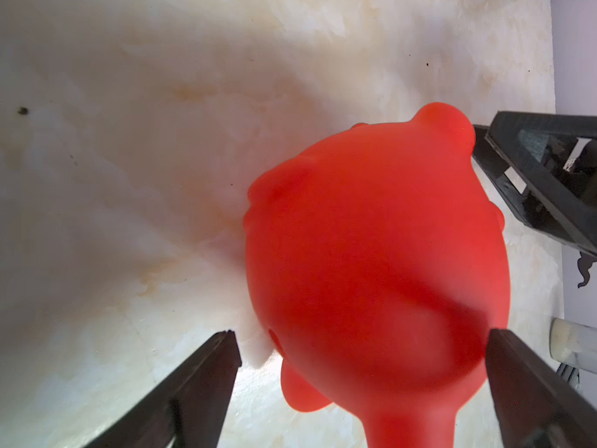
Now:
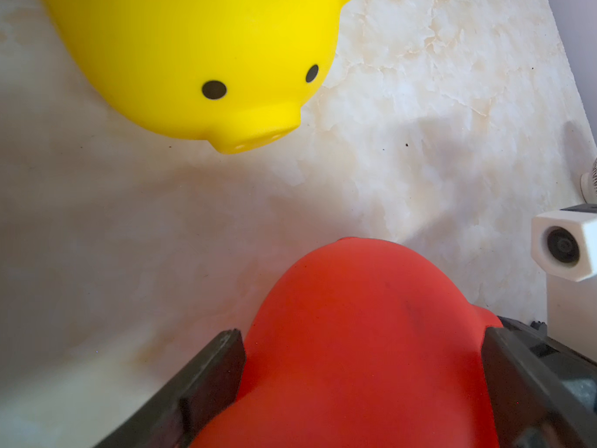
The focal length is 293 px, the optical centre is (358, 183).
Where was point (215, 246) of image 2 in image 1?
[264, 41]
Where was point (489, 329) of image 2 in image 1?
moved
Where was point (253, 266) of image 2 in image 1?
[290, 79]
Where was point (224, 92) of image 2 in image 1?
out of view
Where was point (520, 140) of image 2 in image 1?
hidden
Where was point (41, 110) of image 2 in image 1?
out of view
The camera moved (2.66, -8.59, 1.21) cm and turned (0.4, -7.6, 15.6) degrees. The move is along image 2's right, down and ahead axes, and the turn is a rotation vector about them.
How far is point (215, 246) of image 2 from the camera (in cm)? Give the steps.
In image 1: (264, 41)
Lens distortion: small, but non-square pixels can throw off triangulation
Estimated depth ≈ 14.9 cm
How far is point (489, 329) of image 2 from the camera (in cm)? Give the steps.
In image 1: it moved, so can't triangulate
Estimated depth ≈ 9.1 cm
